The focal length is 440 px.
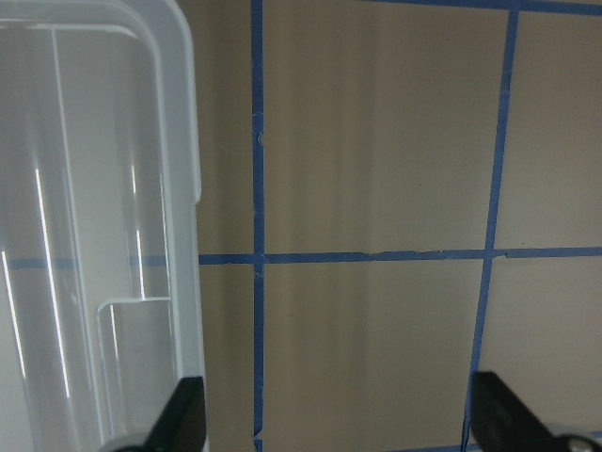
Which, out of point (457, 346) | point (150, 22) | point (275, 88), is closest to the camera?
point (150, 22)

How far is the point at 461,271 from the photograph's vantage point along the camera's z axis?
45.8cm

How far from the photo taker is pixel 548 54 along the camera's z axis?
41.2 centimetres

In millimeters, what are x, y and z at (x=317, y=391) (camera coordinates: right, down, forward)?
(16, 178, 471)

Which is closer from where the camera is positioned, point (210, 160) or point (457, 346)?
point (210, 160)

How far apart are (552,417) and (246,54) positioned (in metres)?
0.535

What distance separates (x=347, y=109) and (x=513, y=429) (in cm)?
32.8

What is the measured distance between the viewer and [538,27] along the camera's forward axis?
0.405 meters

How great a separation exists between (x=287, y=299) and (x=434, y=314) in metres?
0.159

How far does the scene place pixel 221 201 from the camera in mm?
407

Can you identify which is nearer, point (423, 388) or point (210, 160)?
point (210, 160)

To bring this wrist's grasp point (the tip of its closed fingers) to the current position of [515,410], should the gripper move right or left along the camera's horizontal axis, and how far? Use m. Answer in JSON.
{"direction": "right", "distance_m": 0.046}

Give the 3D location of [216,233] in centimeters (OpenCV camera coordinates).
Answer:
(-8.2, 0.7, 41.4)

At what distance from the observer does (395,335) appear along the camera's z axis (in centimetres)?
46.6

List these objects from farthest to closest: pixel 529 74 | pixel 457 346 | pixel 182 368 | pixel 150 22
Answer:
pixel 457 346 → pixel 529 74 → pixel 182 368 → pixel 150 22

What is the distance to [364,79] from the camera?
0.396 metres

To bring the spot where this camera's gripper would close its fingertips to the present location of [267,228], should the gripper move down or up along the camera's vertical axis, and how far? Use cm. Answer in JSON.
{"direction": "up", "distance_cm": 5.5}

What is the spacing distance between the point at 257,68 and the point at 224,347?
0.891ft

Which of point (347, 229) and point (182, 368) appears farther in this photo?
point (347, 229)

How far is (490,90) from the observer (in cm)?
41.4

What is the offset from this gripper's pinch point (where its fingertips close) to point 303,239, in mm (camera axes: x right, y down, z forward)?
(-11, -44, 266)

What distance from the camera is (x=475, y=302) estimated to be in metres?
0.469

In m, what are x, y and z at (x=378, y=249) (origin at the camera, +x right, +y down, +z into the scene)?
(0.076, 0.023, 0.439)

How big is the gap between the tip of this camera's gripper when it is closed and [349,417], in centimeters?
36.1

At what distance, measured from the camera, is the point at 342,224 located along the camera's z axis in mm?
428

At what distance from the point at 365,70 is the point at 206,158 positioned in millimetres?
164
